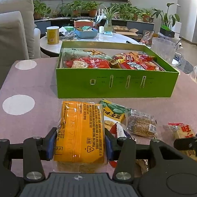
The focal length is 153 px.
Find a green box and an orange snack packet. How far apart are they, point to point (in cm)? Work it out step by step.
Green box: pixel (116, 85), depth ≈ 31.9 cm
Orange snack packet: pixel (81, 132), depth ≈ 13.1 cm
Offset in the image plane ≈ 9.5 cm
Depth offset = 31.9 − 13.1 = 18.8 cm
Total distance = √(offset in the image plane² + depth offset²) = √(9.5² + 18.8²) = 21.1 cm
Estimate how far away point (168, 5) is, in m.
2.241
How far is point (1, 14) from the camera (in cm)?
44.5
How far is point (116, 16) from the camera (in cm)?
242.8
